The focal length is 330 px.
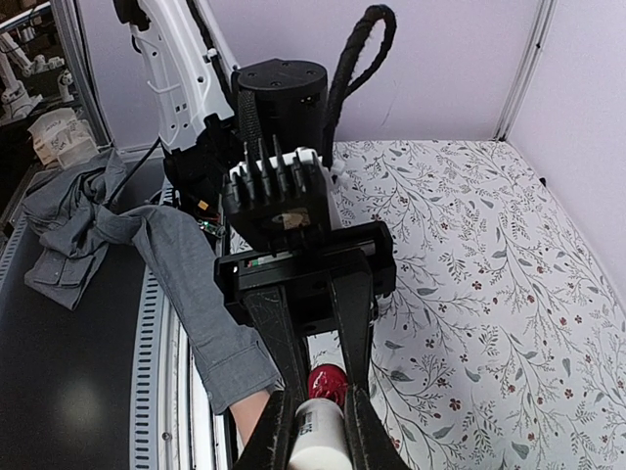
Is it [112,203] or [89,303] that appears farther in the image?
[112,203]

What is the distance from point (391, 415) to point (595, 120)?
68.4 cm

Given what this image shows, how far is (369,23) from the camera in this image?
0.402 feet

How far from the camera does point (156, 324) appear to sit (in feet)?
1.396

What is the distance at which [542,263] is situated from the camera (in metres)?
0.516

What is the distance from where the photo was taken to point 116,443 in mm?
312

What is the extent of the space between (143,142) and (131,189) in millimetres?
162

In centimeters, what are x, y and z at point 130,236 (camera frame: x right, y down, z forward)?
(-29.0, 0.6, 47.2)

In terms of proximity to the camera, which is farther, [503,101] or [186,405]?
[503,101]

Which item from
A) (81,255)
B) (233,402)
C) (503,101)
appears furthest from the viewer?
(503,101)

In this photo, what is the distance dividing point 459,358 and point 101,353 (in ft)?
1.653

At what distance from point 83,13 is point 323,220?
2.262 feet

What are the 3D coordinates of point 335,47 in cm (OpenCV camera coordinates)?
(4.2, -38.0, 61.3)

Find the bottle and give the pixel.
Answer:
[328,380]

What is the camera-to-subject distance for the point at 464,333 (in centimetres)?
43.3

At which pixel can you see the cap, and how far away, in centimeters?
(320, 435), 6.8 centimeters

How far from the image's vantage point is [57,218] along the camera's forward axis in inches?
19.54

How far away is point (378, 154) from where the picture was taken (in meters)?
0.697

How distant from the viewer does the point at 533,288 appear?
1.577ft
